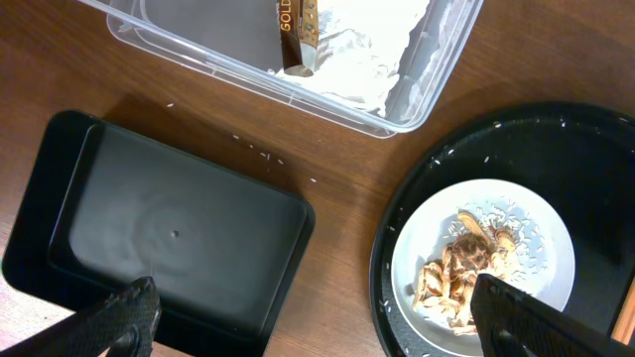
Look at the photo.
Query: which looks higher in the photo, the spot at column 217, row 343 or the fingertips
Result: The fingertips
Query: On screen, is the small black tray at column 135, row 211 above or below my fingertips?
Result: Above
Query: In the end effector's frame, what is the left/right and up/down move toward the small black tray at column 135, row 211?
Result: Left 19.8 cm, down 11.3 cm
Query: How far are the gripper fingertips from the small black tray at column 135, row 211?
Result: Roughly 32.0 cm
